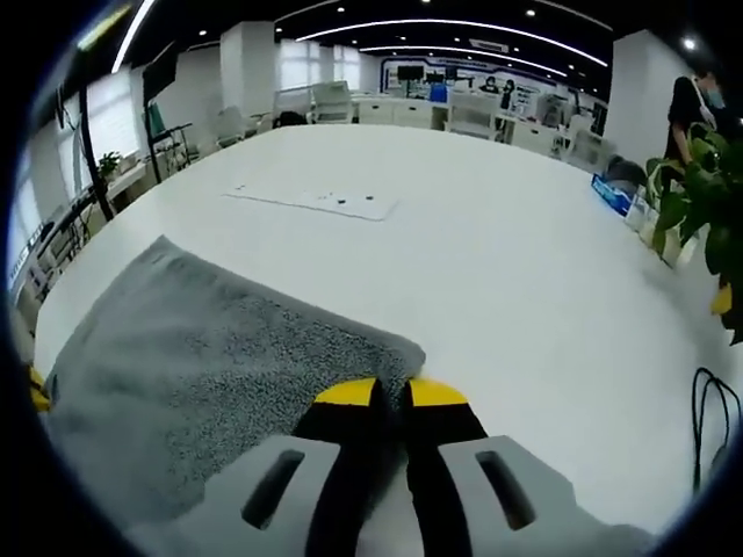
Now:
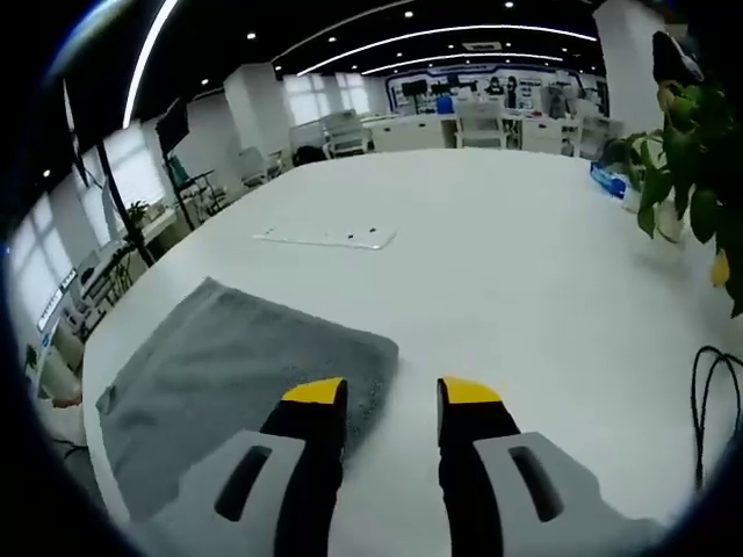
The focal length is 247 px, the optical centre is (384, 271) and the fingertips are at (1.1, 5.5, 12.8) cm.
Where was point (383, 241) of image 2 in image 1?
[383, 212]
